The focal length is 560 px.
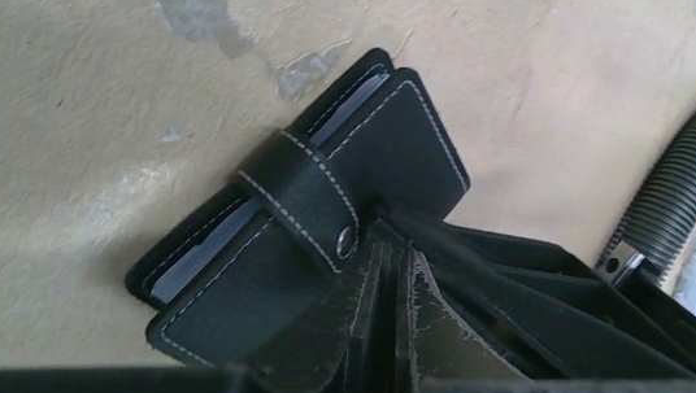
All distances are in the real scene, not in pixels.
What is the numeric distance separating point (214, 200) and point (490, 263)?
0.084 m

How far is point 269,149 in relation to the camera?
16.6 centimetres

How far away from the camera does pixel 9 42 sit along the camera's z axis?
12.1 cm

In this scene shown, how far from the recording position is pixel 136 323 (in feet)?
0.570

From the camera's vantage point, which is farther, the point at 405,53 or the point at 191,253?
the point at 405,53

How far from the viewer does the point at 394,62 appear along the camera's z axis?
0.624 feet

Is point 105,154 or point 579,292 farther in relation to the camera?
point 579,292

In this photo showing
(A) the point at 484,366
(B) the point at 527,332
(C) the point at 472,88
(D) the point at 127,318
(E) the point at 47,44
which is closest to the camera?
(A) the point at 484,366

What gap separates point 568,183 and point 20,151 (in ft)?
0.919

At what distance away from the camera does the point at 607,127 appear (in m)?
0.325

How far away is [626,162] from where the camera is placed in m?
0.373

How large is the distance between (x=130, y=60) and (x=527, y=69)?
0.563 feet

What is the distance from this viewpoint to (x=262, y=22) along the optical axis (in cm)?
15.3

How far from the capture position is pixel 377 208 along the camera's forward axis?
18.6cm

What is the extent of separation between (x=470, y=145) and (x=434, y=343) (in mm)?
170

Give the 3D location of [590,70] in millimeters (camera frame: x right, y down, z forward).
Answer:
(129, -67, 282)

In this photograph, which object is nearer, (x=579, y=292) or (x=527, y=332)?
(x=527, y=332)

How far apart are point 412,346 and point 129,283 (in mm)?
108

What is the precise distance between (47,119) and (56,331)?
0.059 meters

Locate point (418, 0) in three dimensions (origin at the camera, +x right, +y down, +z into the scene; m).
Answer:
(0.024, -0.066, 0.184)

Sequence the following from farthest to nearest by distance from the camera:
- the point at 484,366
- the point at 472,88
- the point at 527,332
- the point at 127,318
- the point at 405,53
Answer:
the point at 472,88, the point at 405,53, the point at 127,318, the point at 527,332, the point at 484,366

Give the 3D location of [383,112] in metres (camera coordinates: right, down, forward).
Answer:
(0.012, -0.027, 0.178)

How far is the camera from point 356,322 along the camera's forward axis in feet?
0.305
